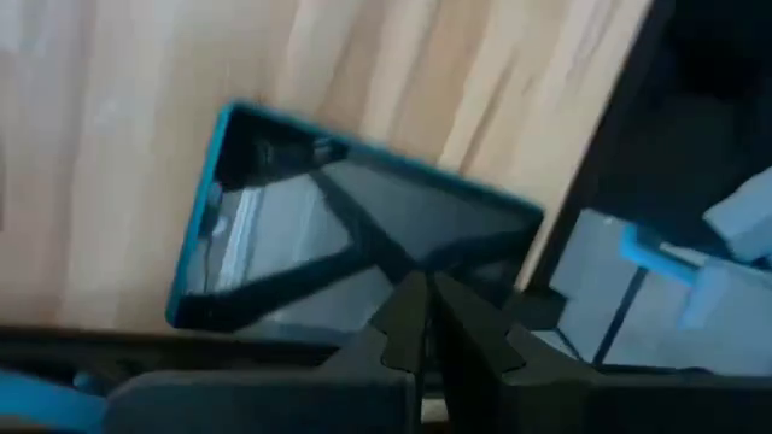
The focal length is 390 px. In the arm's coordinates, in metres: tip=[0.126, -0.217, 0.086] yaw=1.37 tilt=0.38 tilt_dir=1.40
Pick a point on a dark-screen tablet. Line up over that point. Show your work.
Dark-screen tablet: at (350, 229)
Where the gripper would land: (333, 195)
Offset right in the picture ~ 0.008 m
Offset up in the picture ~ -0.020 m
Picture right, in the arm's axes = (cos(yaw), sin(yaw)) = (cos(1.37), sin(1.37)) = (0.199, 0.980)
Picture up, in the arm's axes = (-sin(yaw), cos(yaw)) = (-0.980, 0.199)
Move = offset right * picture right + offset up * picture up = 0.008 * (0.199, 0.980) + (-0.020) * (-0.980, 0.199) = (0.021, 0.004) m
Goal = tip + move = (0.126, -0.217) + (0.021, 0.004) = (0.147, -0.213) m
Length of the move = sqrt(0.021**2 + 0.004**2) = 0.021 m
Already lined up (within 0.02 m)? 0.021 >= 0.02, so no
